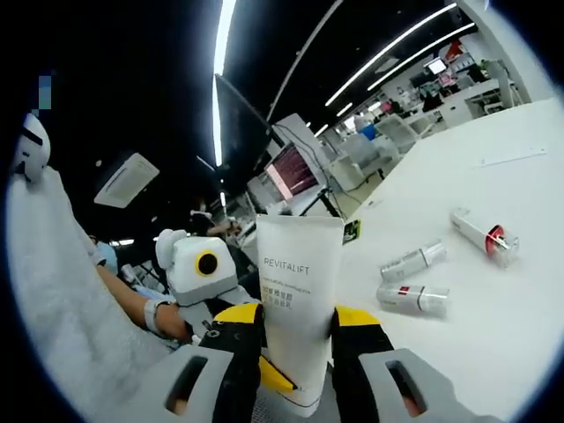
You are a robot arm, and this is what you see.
Camera distance of the point at (367, 236)? Answer in a sentence. -> Its depth is about 47.1 centimeters.
Which is closest to the camera between the point at (396, 282) and the tube near (300, 300)? Answer in a sentence. -> It's the tube near (300, 300).
So how far is the point at (376, 79) from the point at (195, 87)? Tell me briefly. -> Approximately 521.1 centimeters.
What's the 3D distance the bottles near (415, 262) to the tube near (300, 300)? Tell me briefly. -> Roughly 25.2 centimeters.
Give me the range from the camera to the bottles near (415, 262). Tell me briefly. -> Around 25.1 centimeters.
Distance between the point at (138, 155) and the point at (367, 236) please
Tell me briefly. -> 265.1 centimeters or so.
Any idea how far the point at (396, 282) is from the point at (315, 337)? Answer in a sentence. -> I'd say 24.5 centimeters.
checking depth order, the point at (138, 155) or the point at (315, 337) nearer the camera? Answer in a sentence. -> The point at (315, 337) is closest.
